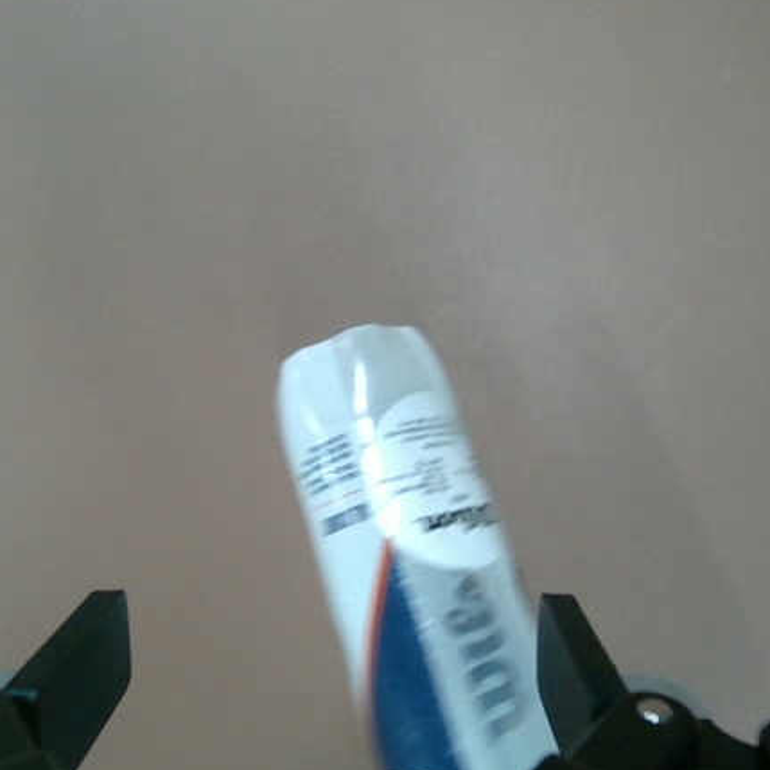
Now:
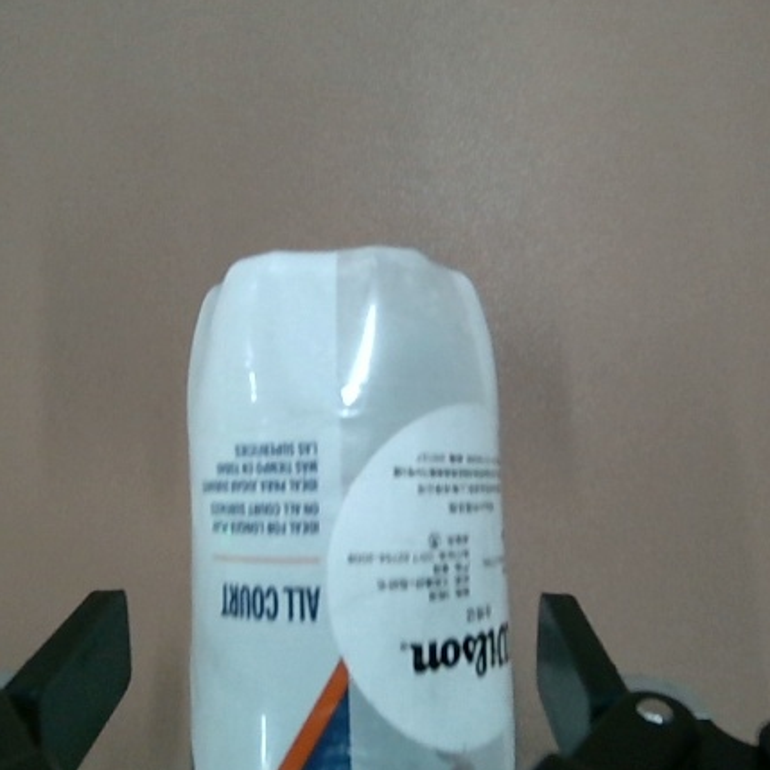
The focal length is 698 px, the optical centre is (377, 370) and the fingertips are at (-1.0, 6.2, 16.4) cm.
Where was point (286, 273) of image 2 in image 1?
[309, 357]
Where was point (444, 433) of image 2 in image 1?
[411, 409]
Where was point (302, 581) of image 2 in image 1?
[356, 502]
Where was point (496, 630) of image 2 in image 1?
[475, 508]
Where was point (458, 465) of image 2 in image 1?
[424, 424]
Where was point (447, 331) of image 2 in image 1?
[402, 358]
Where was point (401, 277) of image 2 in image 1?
[369, 338]
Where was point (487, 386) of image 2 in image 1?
[434, 380]
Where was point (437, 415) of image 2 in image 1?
[404, 400]
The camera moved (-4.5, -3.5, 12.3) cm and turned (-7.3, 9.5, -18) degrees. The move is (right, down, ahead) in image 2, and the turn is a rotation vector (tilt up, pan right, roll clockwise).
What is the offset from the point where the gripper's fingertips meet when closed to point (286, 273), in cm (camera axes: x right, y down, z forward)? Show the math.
Match in image 1: (309, 357)
Lens distortion: small
Corrected for the turn = (309, 357) rotated by (7.3, -9.5, 18) degrees = (211, 227)
Parallax in x = 211 - 286 = -75 px
Pixels from centre = 211 - 377 = -166 px
Depth = (focal length * move right - pixels from centre * move ahead) / parallax = (698 * (-4.5) - (-166) * 12.3) / (-75) = (-3141 - (-2041.8)) / (-75) = -1099.2 / (-75) = 14.7 cm
Right of the camera = (x - centre x) * depth / focal length = (286 - 377) * 14.7 / 698 = -1.9 cm
Down from the camera = (y - centre y) * depth / focal length = (273 - 370) * 14.7 / 698 = -2.0 cm
From the fingertips = (right, down, depth) - fingertips = (-1.9, -2.0, 14.7) - (-1.0, 6.2, 16.4) = (-0.9, -8.2, -1.7) cm
Would closing now pinch that exact spot? no
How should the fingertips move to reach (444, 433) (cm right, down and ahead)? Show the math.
Match in image 1: (411, 409)
Lens distortion: small
Corrected for the turn = (411, 409) rotated by (7.3, -9.5, 18) degrees = (297, 312)
Parallax in x = 297 - 444 = -147 px
Pixels from centre = 297 - 377 = -80 px
Depth = (focal length * move right - pixels from centre * move ahead) / parallax = (698 * (-4.5) - (-80) * 12.3) / (-147) = (-3141 - (-984)) / (-147) = -2157 / (-147) = 14.7 cm
Right of the camera = (x - centre x) * depth / focal length = (444 - 377) * 14.7 / 698 = 1.4 cm
Down from the camera = (y - centre y) * depth / focal length = (433 - 370) * 14.7 / 698 = 1.3 cm
From the fingertips = (right, down, depth) - fingertips = (1.4, 1.3, 14.7) - (-1.0, 6.2, 16.4) = (2.4, -4.9, -1.7) cm
Would closing now pinch that exact spot? no
